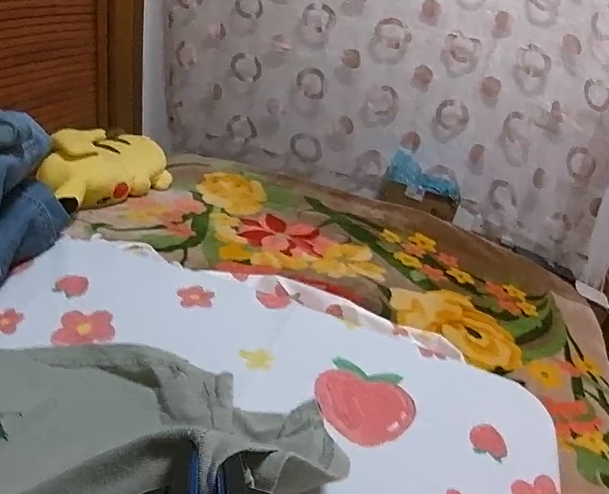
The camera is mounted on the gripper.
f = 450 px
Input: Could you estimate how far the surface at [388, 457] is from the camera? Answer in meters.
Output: I'd estimate 0.251 meters.
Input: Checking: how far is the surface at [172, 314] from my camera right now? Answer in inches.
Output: Approximately 13.2 inches.
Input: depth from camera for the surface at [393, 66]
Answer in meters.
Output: It's roughly 1.771 meters from the lens.
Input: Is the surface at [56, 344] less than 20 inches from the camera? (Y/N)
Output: Y
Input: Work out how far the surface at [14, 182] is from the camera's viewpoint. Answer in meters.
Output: Somewhere near 0.336 meters.
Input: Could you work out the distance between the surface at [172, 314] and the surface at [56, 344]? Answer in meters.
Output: Around 0.092 meters.
